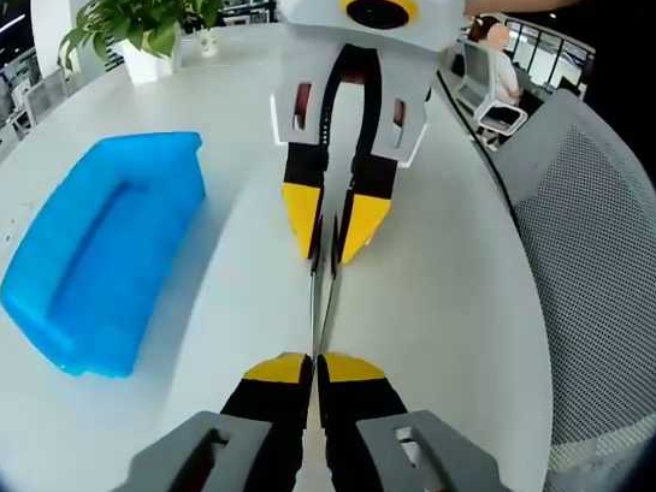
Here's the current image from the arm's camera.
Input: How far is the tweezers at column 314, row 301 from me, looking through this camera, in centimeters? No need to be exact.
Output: Close to 14 cm.
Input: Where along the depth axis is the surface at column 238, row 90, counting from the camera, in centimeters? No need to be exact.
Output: I'd estimate 32 cm.
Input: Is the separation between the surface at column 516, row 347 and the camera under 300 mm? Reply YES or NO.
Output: YES
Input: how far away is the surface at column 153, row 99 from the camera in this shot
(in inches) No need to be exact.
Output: Looks like 12 in.
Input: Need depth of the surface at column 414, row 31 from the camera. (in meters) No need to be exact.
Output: Close to 0.07 m.
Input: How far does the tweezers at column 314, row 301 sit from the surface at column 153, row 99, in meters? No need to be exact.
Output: Estimated: 0.44 m.
